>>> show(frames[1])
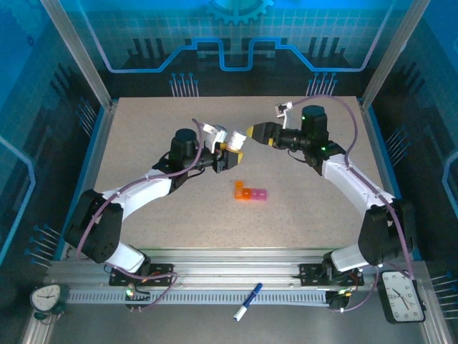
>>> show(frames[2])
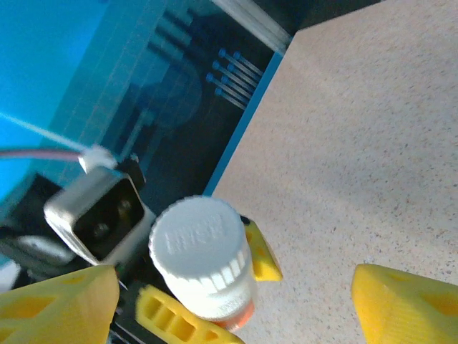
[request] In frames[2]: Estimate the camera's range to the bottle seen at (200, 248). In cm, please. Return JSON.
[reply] {"answer_cm": 11.7}
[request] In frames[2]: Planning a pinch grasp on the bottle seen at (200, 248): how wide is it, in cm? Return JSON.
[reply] {"answer_cm": 4.1}
